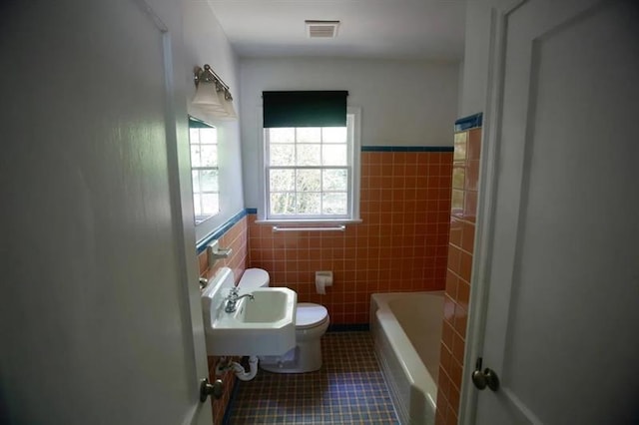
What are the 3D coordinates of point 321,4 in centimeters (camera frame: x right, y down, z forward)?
(1, -121, 164)

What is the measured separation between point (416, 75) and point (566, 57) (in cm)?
215

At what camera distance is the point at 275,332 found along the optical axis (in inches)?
54.1

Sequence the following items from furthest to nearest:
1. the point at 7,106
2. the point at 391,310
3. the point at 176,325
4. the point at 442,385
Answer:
1. the point at 391,310
2. the point at 442,385
3. the point at 176,325
4. the point at 7,106

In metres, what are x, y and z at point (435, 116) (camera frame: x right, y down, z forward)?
(1.06, -0.88, 2.58)

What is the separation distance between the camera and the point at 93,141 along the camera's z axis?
1.46 ft

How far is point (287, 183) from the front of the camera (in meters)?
2.66

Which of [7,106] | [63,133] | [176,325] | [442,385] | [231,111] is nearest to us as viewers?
[7,106]

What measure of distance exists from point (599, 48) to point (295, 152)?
2.24 m

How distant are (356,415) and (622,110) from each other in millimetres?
2005

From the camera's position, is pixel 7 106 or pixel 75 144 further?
pixel 75 144

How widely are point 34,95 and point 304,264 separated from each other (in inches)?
94.9

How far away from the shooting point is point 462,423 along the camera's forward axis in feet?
3.13

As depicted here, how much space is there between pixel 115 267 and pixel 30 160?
219 mm

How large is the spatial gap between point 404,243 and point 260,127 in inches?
68.2

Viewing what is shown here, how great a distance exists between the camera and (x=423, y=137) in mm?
2596

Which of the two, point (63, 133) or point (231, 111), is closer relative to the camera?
point (63, 133)

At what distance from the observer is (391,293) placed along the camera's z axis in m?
2.75

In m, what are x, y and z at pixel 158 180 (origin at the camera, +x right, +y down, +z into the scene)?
(-0.36, -0.07, 0.64)

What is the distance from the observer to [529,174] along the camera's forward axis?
0.70 metres

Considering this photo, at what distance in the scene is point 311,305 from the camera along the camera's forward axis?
7.72ft

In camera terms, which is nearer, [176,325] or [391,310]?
[176,325]

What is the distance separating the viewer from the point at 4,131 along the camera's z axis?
315 millimetres
